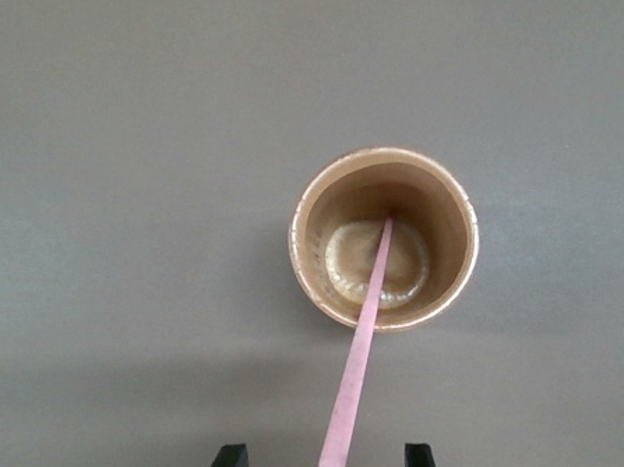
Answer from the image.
From the camera, how far is the pale pink stick @ (355,374)?
Answer: ~19 cm
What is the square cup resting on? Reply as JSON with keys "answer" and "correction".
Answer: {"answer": "a plain grey surface", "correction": "the cup is round, not square"}
Along the viewing direction, how far away is point (137,449)?
Answer: ~36 cm
Check whether the distance from the camera to point (99,280) exceeds 24 cm. Reply YES or NO.
Answer: YES
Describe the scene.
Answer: A round, brownish cup with a glossy interior is seen from above on a plain grey surface. A slim pink stick rests in it, leaning over the rim and extending towards the bottom of the image. Two dark gripper tips are visible at the bottom edge.
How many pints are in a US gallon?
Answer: Eight pints
